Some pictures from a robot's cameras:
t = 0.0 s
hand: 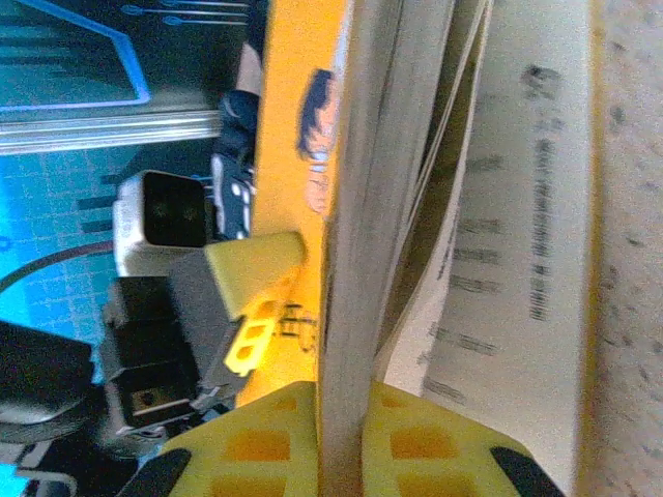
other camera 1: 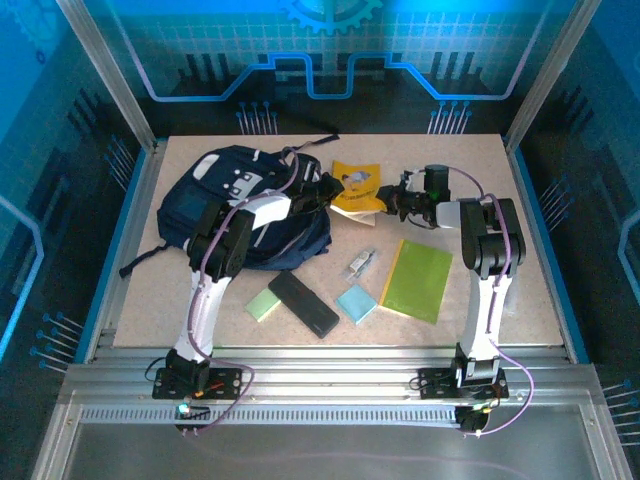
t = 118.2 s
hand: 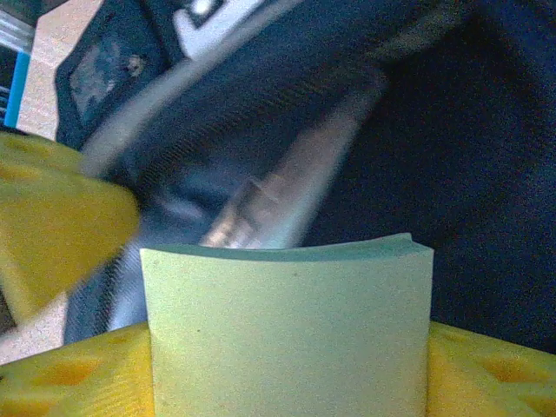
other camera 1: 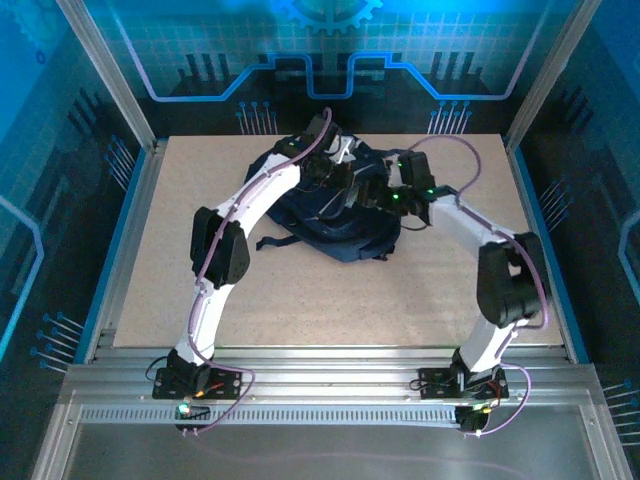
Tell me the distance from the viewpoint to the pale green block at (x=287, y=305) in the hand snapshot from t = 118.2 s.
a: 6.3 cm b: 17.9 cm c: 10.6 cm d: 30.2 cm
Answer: a
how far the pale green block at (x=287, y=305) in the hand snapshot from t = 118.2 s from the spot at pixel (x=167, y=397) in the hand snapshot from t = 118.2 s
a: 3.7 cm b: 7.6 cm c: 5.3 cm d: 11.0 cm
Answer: a
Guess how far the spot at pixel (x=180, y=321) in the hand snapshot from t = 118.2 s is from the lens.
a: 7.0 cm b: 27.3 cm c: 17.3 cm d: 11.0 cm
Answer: a
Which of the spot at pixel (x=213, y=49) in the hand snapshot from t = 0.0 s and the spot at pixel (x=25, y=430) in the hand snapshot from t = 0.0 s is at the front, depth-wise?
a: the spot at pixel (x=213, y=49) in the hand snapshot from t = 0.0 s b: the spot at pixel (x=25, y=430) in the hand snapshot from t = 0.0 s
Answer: b
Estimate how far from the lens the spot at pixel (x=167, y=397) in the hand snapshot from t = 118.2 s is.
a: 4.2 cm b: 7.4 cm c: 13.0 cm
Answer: b
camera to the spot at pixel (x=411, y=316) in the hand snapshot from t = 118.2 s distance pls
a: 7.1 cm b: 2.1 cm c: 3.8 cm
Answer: a
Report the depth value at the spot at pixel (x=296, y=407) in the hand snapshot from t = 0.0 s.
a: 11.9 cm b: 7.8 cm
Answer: b
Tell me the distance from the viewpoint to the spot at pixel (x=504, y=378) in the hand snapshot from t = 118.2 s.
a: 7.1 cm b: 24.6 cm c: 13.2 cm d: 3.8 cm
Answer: a
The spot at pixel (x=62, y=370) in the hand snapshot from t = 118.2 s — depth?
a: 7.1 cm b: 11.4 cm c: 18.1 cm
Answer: a
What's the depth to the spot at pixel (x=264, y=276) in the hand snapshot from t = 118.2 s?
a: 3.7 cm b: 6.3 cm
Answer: b
